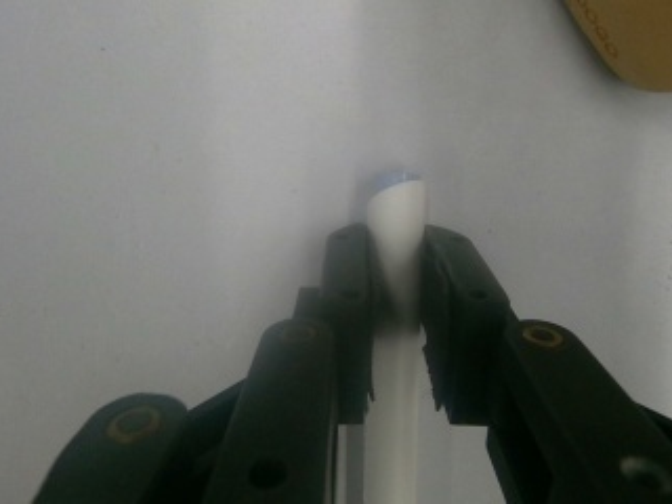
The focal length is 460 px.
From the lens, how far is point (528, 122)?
0.106 metres

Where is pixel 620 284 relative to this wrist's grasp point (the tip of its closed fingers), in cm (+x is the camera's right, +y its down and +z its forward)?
(5.8, 0.2, 0.0)

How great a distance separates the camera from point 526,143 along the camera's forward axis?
0.107 m

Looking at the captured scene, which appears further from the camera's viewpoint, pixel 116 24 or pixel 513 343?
pixel 116 24

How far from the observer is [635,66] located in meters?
0.092

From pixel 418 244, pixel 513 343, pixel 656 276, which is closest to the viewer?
pixel 513 343

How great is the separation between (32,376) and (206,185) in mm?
61

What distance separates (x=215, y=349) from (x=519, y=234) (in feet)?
0.257

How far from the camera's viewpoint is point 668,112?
107 millimetres

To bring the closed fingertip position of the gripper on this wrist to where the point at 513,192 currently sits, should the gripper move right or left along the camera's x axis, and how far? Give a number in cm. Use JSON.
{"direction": "right", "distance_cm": 2.8}

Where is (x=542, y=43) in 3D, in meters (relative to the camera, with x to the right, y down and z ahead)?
(0.048, -0.049, 0.104)

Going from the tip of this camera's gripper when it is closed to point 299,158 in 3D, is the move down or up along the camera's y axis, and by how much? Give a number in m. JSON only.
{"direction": "up", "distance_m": 0.028}

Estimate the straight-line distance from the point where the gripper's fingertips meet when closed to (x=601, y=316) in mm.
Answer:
54

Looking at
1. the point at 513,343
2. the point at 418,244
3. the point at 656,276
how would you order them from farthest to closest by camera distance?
the point at 656,276 > the point at 418,244 > the point at 513,343

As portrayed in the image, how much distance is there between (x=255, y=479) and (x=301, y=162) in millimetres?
72

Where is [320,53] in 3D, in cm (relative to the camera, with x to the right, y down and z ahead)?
(-0.3, -4.4, 10.2)

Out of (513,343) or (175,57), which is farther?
(175,57)

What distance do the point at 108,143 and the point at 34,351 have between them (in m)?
0.051

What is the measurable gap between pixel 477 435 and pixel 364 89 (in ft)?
0.296

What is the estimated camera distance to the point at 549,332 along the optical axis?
6.8 centimetres

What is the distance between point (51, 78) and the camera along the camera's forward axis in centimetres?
10.1

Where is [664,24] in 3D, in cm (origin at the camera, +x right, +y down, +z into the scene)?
(6.0, -4.1, 7.9)

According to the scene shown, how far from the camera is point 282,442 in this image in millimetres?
51

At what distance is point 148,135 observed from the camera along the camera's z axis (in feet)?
0.338

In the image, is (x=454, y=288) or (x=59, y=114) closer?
(x=454, y=288)

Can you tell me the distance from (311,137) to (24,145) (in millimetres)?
63

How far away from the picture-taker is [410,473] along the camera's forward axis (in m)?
0.099
